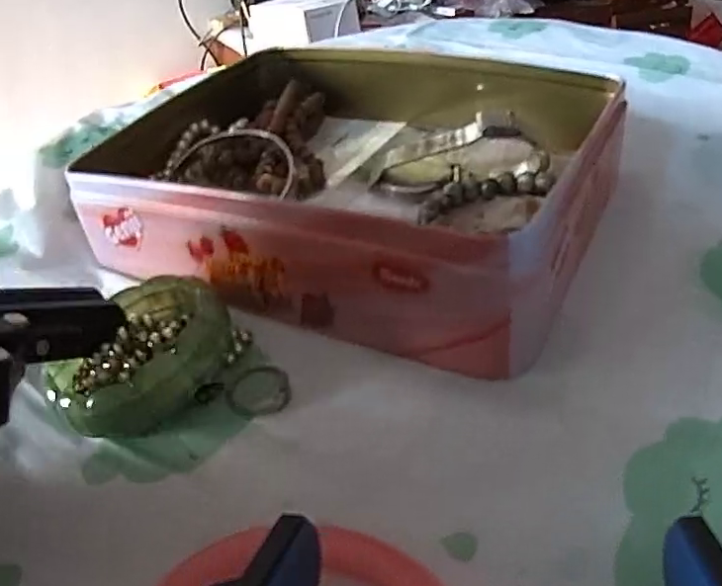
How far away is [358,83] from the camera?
0.315 meters

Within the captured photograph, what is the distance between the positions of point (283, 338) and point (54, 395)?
7.9cm

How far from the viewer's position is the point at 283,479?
0.511ft

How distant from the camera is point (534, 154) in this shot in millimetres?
247

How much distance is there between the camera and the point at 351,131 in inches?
12.62

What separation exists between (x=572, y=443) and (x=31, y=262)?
0.243m

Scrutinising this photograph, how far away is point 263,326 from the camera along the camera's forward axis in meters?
0.206

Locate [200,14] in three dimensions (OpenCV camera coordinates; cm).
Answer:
(-44.2, -72.2, 142.2)

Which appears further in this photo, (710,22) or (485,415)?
(710,22)

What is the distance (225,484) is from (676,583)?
0.380 ft

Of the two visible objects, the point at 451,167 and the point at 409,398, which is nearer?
the point at 409,398

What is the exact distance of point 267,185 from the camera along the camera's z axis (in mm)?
270

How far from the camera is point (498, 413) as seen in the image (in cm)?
16.2

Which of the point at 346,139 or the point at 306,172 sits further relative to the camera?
the point at 346,139

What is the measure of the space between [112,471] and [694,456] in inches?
6.50

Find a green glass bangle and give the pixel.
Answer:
[148,358]

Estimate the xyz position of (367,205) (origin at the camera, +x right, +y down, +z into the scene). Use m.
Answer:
(0.002, -0.038, 0.259)

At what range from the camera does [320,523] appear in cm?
14.3

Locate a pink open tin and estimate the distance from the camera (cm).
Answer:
(346, 278), 17.7 cm

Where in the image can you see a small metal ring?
(257,392)
